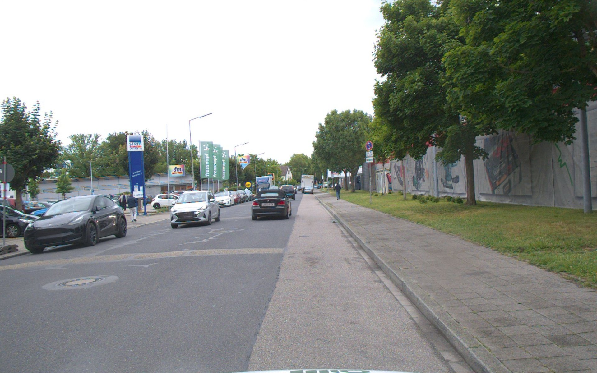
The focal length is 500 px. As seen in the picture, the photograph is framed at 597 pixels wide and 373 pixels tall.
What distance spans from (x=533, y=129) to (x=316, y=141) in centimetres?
5291

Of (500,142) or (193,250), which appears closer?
(193,250)

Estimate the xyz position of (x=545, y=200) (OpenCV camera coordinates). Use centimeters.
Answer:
(902, 62, 1868)

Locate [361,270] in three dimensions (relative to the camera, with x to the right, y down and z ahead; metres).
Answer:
(1.06, 1.52, 9.21)

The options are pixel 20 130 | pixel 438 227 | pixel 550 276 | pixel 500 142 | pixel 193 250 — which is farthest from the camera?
pixel 20 130

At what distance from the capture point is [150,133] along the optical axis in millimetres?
44406

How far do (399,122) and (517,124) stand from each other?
31.1 feet

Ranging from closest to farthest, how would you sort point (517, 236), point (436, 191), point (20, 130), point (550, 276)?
point (550, 276) → point (517, 236) → point (20, 130) → point (436, 191)

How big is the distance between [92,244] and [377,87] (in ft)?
39.7

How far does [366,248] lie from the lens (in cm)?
1227

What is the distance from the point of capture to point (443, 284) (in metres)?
6.93

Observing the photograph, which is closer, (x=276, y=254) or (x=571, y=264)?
(x=571, y=264)

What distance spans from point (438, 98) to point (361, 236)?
7.09 metres

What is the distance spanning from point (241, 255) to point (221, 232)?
6426 mm

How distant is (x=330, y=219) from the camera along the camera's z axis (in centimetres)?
2355

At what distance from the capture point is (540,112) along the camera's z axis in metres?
11.5

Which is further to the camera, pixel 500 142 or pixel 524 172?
pixel 500 142

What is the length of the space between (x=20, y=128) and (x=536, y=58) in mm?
24603

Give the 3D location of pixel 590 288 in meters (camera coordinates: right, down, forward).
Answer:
(3.53, 1.23, 6.16)

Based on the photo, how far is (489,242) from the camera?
1008 cm

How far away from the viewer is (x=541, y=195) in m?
19.0

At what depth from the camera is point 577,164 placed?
53.9ft

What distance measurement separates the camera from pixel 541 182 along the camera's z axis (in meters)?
18.9
